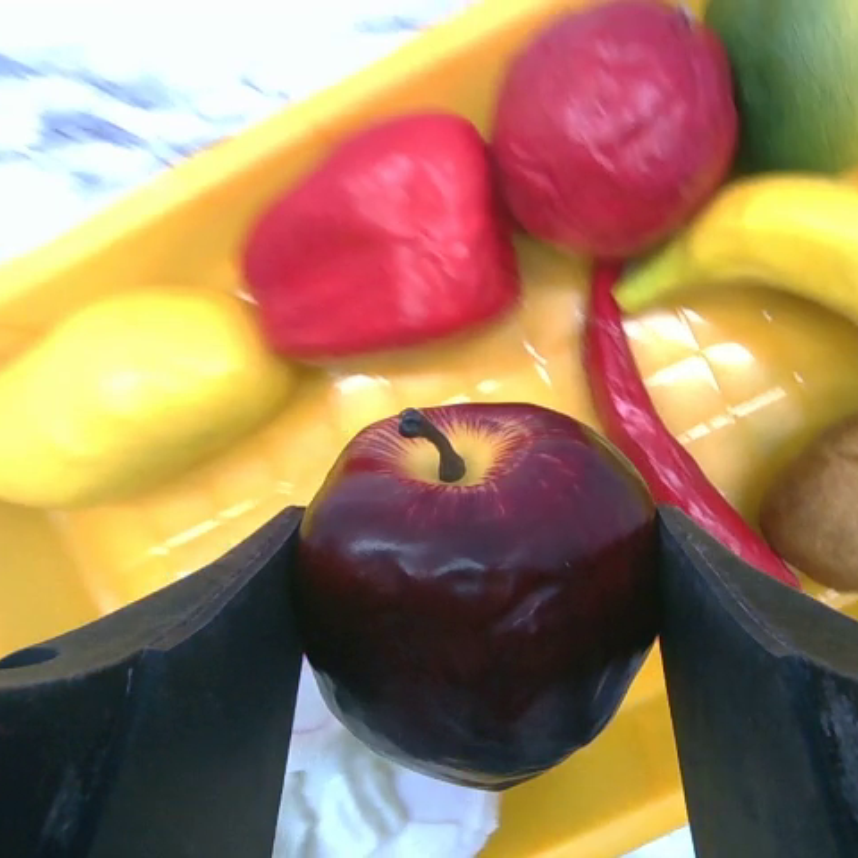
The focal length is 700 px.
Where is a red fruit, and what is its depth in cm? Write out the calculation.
Pixel: (614, 126)
Edge pixels: (495, 152), (734, 107)
Span in pixels = √((734 − 495)² + (152 − 107)²) = 243 px
Real span ≈ 6.9 cm
Distance = focal length × real span / span in pixels = 700 × 6.9 / 243 = 19.9 cm
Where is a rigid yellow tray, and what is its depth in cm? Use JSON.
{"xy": [749, 370], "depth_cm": 26.2}
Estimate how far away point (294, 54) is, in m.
0.267
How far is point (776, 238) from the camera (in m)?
0.200
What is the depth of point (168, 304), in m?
0.225
